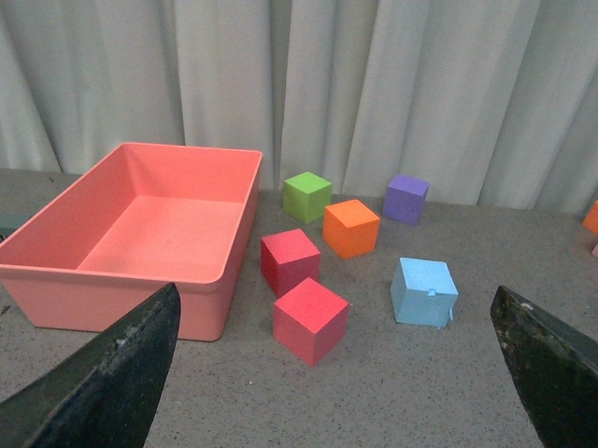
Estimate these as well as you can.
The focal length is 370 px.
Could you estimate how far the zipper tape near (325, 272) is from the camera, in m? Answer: I'd need a view that shows the zipper tape, and this one doesn't.
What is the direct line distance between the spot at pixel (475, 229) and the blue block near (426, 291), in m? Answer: 0.290 metres
